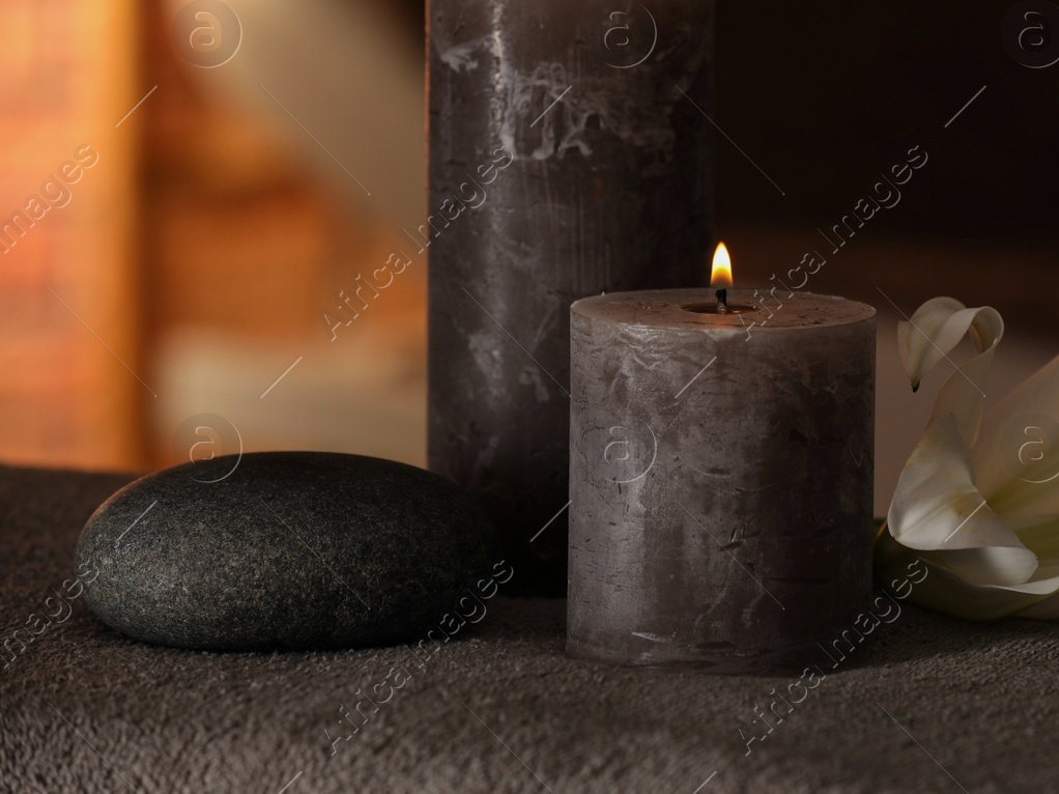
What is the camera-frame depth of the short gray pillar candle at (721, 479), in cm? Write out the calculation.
Opposite edges: (704, 289), (704, 666)
Actual size across the line of sight ≈ 8.6 cm
Size in the image = 666 - 289 = 377 px
Focal length ≈ 4800 px
Depth = focal length × actual size / size in the image = 4800 × 8.6 / 377 = 109.5 cm
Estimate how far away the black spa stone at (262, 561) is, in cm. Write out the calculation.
Opposite edges: (74, 553), (500, 553)
Actual size across the line of sight ≈ 9.8 cm
Size in the image = 500 - 74 = 426 px
Depth = focal length × actual size / size in the image = 4800 × 9.8 / 426 = 110.4 cm
